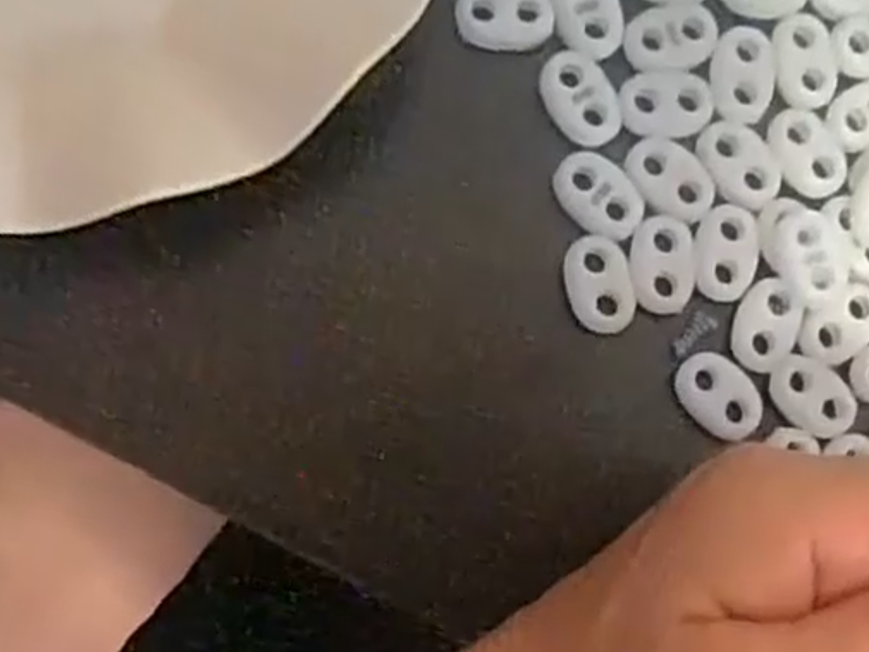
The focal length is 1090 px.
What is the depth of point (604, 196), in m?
0.247
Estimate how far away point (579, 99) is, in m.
0.246
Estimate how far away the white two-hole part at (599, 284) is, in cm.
24.8
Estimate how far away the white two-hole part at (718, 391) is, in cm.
25.4
